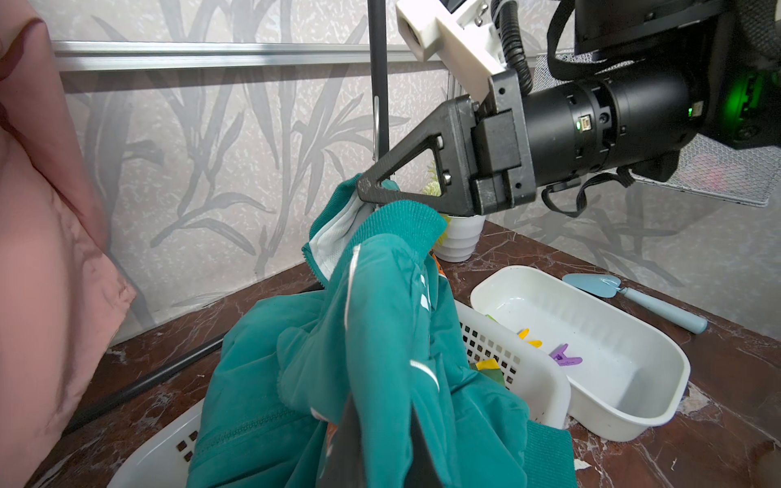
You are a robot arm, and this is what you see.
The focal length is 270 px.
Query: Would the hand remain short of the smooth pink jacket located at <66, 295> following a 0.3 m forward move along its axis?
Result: No
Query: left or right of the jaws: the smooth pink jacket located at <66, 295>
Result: left
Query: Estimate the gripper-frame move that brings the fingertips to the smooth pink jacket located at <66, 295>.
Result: Left: 0.317 m; down: 0.077 m; forward: 0.156 m
